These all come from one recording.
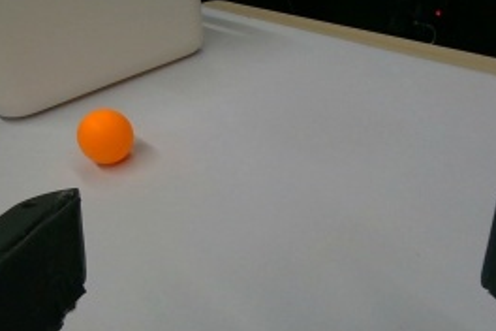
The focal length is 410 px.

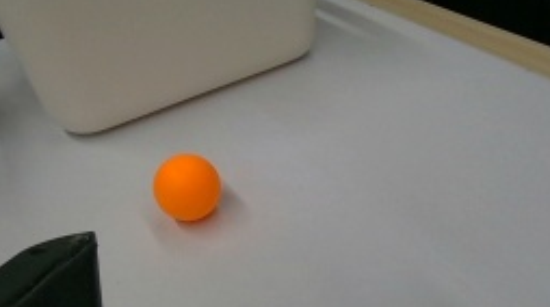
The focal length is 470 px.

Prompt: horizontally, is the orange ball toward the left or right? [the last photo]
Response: Left.

